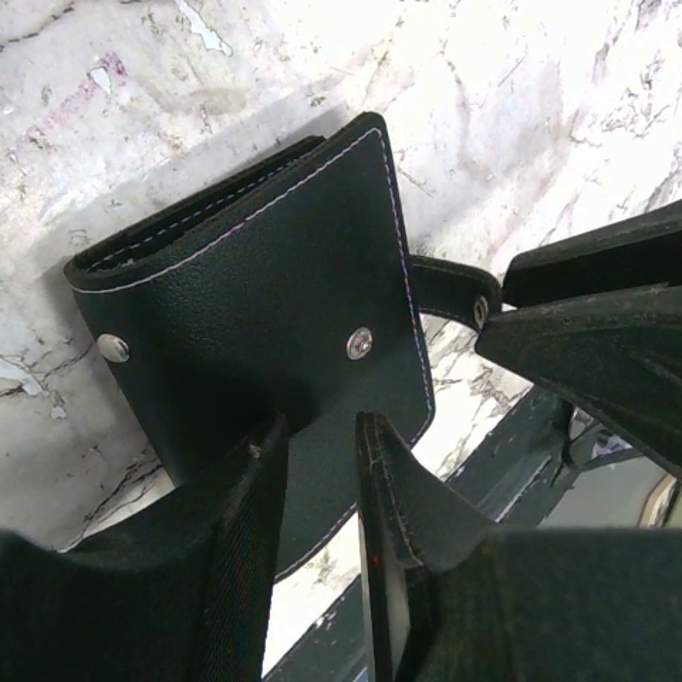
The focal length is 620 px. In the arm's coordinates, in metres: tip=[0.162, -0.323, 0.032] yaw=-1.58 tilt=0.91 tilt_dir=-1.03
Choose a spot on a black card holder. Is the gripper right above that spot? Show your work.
Black card holder: pixel (246, 301)
Going straight down, the gripper lands at: (304, 417)
Offset right in the picture ≈ -0.015 m
Offset up in the picture ≈ 0.036 m
Picture right, in the arm's axes = (cos(yaw), sin(yaw)) = (cos(-1.58), sin(-1.58)) = (-0.009, -1.000)
Picture up, in the arm's axes = (-sin(yaw), cos(yaw)) = (1.000, -0.009)
Move = offset right × picture right + offset up × picture up = -0.015 × (-0.009, -1.000) + 0.036 × (1.000, -0.009) = (0.036, 0.015) m
Goal = tip + move = (0.162, -0.323) + (0.036, 0.015) = (0.198, -0.308) m
Length of the move = √(0.036² + 0.015²) = 0.039 m
Lined up (within 0.02 m)? 0.039 ≥ 0.02, so no
